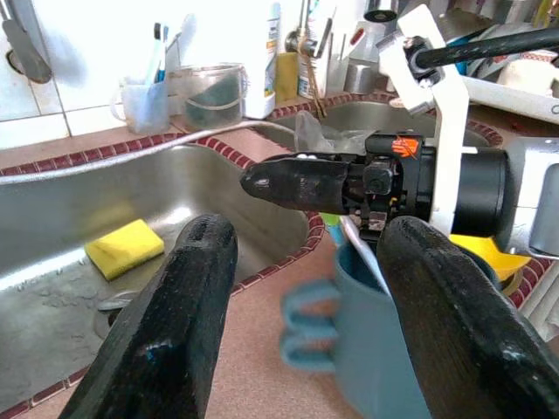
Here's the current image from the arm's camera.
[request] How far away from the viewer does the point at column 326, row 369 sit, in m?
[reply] The point at column 326, row 369 sits about 0.220 m away.
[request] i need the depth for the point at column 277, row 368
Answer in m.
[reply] Around 0.236 m.
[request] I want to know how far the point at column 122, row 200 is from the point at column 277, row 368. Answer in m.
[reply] That's roughly 0.394 m.
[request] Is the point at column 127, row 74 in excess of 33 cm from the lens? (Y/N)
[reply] Y.
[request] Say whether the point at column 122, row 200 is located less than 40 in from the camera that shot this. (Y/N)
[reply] Y.
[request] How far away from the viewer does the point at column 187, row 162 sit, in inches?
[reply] I'd estimate 21.8 in.
